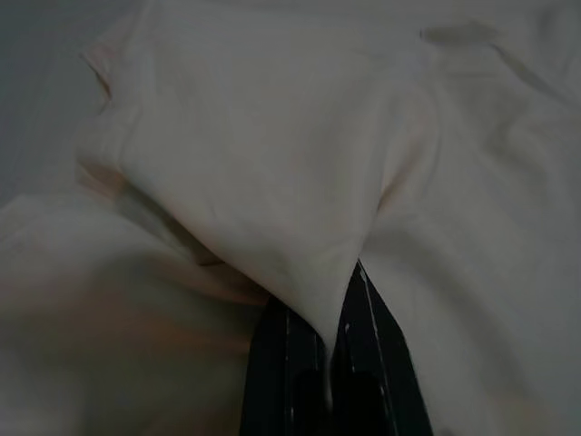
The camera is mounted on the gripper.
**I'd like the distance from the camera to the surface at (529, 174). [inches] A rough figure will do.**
Approx. 5 inches

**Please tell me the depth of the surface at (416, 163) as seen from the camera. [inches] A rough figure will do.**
Approx. 5 inches

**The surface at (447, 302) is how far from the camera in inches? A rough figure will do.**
Approx. 4 inches

